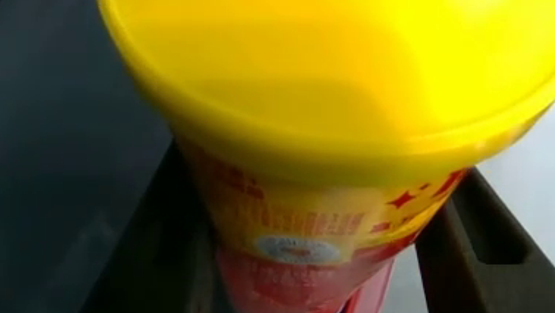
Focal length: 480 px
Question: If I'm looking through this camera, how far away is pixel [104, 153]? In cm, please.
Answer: 28.3

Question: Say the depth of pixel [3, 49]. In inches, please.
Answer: 12.6

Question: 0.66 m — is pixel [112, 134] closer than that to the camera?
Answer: yes

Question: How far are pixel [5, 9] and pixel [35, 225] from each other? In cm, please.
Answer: 17.6

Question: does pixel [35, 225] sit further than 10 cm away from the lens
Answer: yes

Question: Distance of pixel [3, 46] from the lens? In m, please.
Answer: 0.321

